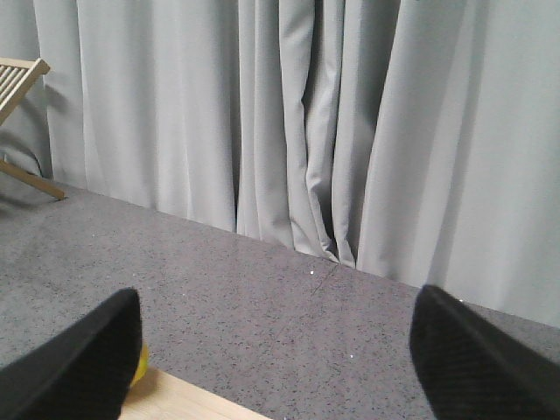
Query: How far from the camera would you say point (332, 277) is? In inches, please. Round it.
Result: 26
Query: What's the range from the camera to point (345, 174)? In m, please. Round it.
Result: 0.62
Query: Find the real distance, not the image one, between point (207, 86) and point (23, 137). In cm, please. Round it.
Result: 51
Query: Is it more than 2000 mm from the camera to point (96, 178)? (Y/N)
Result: N.
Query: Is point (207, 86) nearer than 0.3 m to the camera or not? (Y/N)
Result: N.
